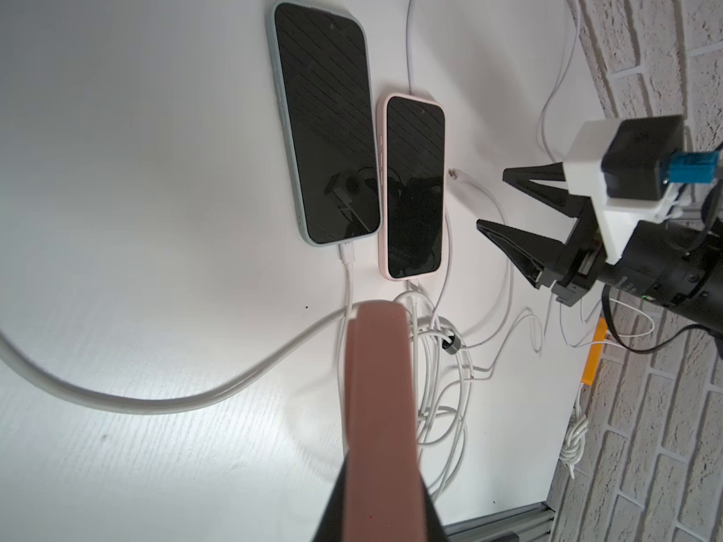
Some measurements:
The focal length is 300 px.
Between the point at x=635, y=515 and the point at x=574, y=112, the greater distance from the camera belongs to the point at x=635, y=515.
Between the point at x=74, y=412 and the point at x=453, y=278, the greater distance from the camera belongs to the point at x=453, y=278.
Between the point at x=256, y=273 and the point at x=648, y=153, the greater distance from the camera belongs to the point at x=256, y=273.
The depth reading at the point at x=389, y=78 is 26.8 cm.
